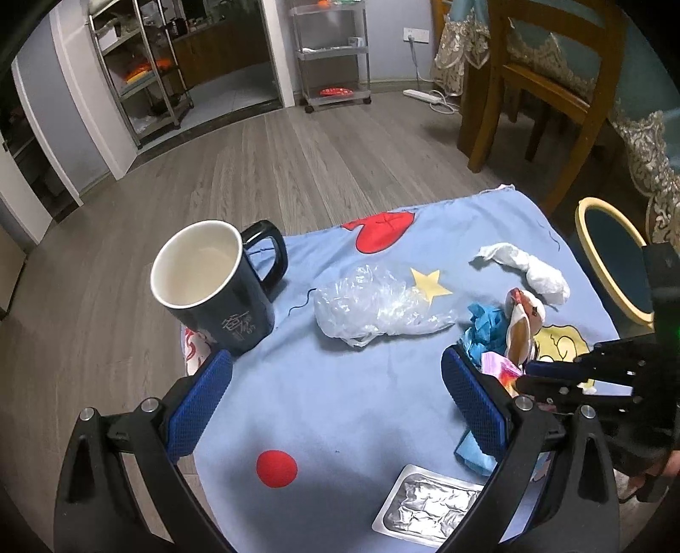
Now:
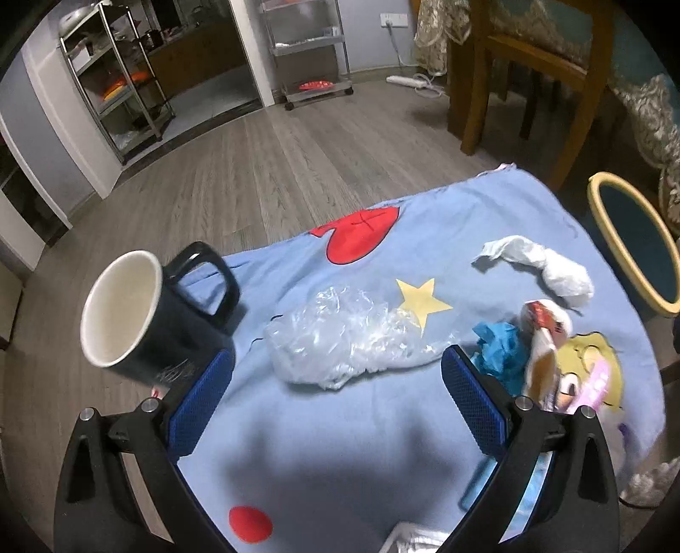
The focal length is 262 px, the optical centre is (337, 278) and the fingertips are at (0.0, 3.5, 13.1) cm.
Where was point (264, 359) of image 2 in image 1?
[304, 320]
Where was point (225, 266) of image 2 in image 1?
[281, 242]
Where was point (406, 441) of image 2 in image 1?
[413, 397]
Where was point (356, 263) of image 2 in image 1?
[378, 253]
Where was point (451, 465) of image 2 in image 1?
[449, 418]
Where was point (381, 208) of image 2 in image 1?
[399, 212]
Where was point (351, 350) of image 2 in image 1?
[378, 313]
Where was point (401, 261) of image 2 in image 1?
[414, 255]
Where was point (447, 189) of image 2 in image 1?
[453, 202]
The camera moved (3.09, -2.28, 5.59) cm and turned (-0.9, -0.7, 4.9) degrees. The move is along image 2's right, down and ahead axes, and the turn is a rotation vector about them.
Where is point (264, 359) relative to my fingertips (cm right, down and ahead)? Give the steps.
Match in image 1: (304, 320)
Lens distortion: too large to triangulate
Depth by eye: about 19.9 cm
Right of the camera: about -5.9 cm
Down from the camera: about 6.5 cm
Offset = (right, down, depth) - fingertips = (-5.9, 6.5, 19.9) - (0.0, 3.5, 13.1) = (-5.9, 3.0, 6.8) cm
If I closed now, would that point be between the fingertips? no
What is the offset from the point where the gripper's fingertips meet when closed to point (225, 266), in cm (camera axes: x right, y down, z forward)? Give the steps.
Match in image 1: (281, 242)
Lens distortion: too large to triangulate
Depth by eye: about 17.9 cm
Right of the camera: about -8.2 cm
Down from the camera: about -0.9 cm
Offset = (right, down, depth) - fingertips = (-8.2, -0.9, 17.9) - (0.0, 3.5, 13.1) = (-8.2, -4.4, 4.8) cm
If I closed now, would that point be between the fingertips? no
